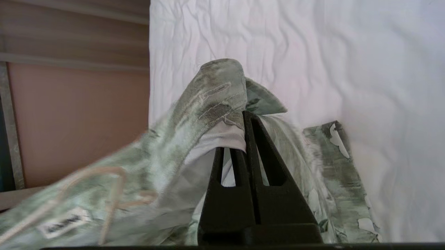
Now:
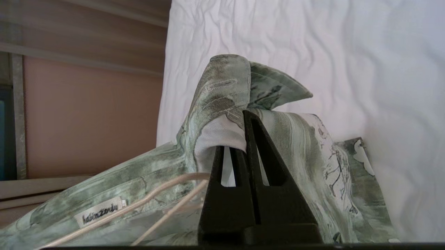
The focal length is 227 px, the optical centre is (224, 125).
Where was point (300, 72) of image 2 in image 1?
[277, 58]
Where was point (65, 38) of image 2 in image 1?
[48, 44]
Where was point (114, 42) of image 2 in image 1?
[99, 43]
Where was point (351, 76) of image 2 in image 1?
[325, 59]
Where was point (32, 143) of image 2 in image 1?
[27, 153]
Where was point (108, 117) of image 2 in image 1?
[101, 120]
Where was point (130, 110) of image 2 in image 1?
[122, 111]
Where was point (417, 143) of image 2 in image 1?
[390, 121]
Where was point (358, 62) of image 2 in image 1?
[331, 43]
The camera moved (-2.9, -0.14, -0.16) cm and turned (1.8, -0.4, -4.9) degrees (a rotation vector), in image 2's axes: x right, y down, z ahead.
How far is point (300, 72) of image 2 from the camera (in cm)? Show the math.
Match in image 1: (277, 58)
Lens distortion: small
With the camera's turn undone = (277, 58) rotated by (-1.8, 0.4, 4.9) degrees = (283, 70)
Shift in x = 283 - 300 = -17 px
Pixels from centre = 283 - 224 = 59 px
Depth = (focal length * move right - pixels from centre * move ahead) / shift = (227 * (-2.9) - 59 * (-0.16)) / (-17) = (-658.3 - (-9.44)) / (-17) = -648.86 / (-17) = 38.2 cm
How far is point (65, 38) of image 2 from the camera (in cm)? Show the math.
Match in image 1: (48, 44)
Lens distortion: small
With the camera's turn undone = (48, 44) rotated by (-1.8, 0.4, 4.9) degrees = (60, 38)
Shift in x = 60 - 65 = -5 px, too small to triangulate
Depth ≈ 132.9 cm
